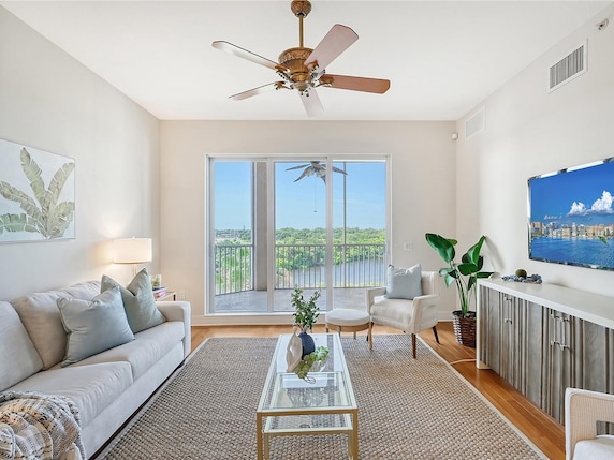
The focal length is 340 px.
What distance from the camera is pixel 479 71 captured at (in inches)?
125

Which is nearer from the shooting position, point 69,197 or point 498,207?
point 69,197

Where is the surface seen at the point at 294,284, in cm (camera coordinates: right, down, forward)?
(-17, 80, 495)

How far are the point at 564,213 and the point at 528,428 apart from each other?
1589 mm

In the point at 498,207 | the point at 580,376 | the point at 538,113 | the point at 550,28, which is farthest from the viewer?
the point at 498,207

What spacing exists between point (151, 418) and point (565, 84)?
4.01 m

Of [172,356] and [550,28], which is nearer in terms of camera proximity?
[550,28]

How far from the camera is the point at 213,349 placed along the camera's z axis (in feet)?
12.5

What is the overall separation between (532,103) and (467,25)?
1100mm

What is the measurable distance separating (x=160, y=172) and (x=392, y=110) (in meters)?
3.24

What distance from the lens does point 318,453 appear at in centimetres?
201

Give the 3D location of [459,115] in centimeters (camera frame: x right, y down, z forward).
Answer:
(204, -153, 444)

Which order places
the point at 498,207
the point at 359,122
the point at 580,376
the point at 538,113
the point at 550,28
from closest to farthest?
the point at 580,376
the point at 550,28
the point at 538,113
the point at 498,207
the point at 359,122

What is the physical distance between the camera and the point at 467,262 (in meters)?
3.90

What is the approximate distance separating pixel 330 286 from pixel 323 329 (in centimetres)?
63

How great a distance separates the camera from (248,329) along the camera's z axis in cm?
461

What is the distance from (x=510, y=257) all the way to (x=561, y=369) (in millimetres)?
1471

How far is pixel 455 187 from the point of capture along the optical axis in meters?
4.69

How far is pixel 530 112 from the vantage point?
304cm

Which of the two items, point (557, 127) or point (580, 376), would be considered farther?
point (557, 127)

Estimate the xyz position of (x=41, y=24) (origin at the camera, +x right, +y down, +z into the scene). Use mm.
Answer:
(-1934, -1504, 2539)

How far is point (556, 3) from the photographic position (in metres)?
2.21

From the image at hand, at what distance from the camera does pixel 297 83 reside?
7.09ft
